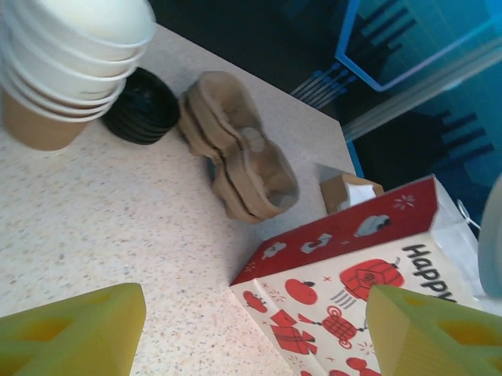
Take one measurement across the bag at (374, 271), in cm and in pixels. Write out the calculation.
Actual size: about 28.1 cm
Edges: (272, 341), (460, 214)
Size in pixels = sqrt((460 - 272)^2 + (341 - 214)^2) = 227 px
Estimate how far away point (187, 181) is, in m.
0.43
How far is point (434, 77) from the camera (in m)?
0.78
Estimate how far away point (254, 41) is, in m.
0.60
